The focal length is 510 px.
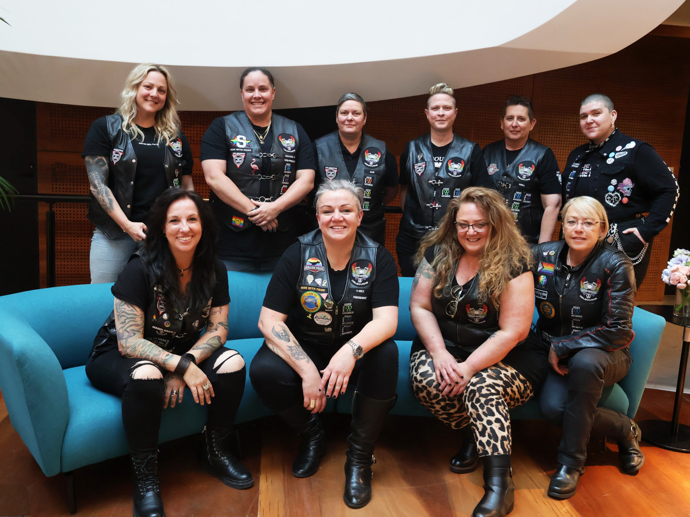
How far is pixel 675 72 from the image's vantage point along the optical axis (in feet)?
16.5

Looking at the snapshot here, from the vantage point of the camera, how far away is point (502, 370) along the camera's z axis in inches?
82.7

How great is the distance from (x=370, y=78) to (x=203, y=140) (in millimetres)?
1536

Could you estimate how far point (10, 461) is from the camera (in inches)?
84.9

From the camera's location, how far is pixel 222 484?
206cm

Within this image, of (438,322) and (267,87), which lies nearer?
(438,322)

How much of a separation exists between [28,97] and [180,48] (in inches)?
48.8

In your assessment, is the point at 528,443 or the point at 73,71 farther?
the point at 73,71

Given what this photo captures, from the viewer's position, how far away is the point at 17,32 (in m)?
3.32

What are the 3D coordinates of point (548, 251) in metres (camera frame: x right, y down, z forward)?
(0.92, -0.03, 2.33)

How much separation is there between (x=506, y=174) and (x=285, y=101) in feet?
6.01

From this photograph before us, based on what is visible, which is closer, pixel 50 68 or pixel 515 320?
pixel 515 320

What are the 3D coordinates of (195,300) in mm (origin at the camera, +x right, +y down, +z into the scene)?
(-594, 167, 2031)

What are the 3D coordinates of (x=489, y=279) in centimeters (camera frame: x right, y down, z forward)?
(59, 8, 209)

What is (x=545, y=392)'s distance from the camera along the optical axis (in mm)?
2173

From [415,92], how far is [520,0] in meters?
0.93

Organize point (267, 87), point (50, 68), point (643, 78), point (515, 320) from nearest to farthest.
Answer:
point (515, 320) < point (267, 87) < point (50, 68) < point (643, 78)

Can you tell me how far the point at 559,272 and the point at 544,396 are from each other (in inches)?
21.2

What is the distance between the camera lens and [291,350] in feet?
6.69

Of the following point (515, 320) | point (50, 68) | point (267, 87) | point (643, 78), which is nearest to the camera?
point (515, 320)

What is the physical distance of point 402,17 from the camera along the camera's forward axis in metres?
3.53

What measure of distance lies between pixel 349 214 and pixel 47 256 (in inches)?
107

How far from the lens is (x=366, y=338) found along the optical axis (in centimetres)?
203
